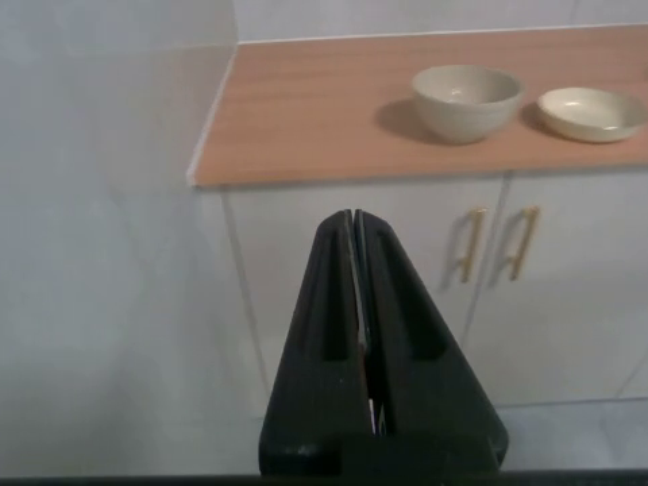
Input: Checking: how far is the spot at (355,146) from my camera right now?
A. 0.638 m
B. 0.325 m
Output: A
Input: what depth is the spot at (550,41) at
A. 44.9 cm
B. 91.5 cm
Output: B
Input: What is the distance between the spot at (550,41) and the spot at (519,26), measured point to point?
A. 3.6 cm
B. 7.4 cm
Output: B
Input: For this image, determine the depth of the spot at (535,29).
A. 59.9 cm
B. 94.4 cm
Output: B
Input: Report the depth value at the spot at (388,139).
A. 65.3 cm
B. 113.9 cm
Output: A
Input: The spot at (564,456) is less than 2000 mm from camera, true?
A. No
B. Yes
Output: B
